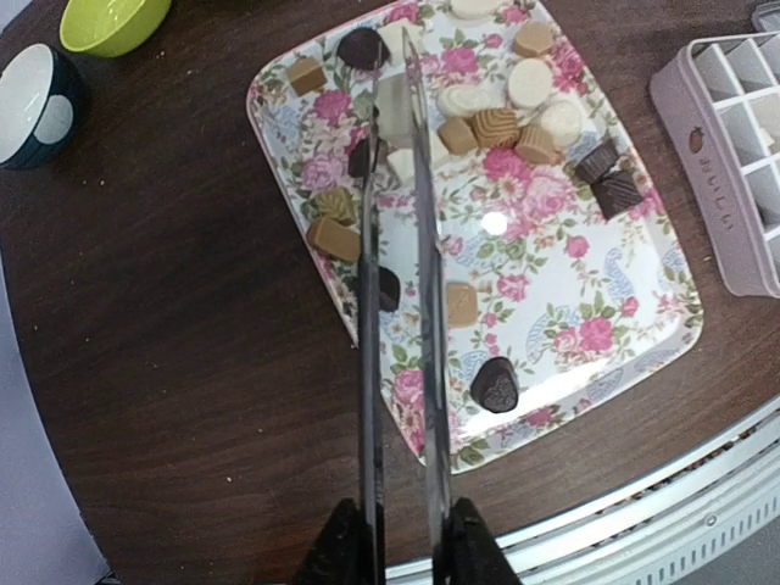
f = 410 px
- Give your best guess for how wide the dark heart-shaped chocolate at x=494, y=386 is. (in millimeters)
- 28 mm
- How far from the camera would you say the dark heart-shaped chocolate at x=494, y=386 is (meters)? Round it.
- 0.23 m
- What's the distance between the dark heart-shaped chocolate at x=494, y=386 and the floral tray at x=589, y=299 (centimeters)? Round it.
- 8 cm
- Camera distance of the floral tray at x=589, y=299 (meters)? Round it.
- 0.24 m
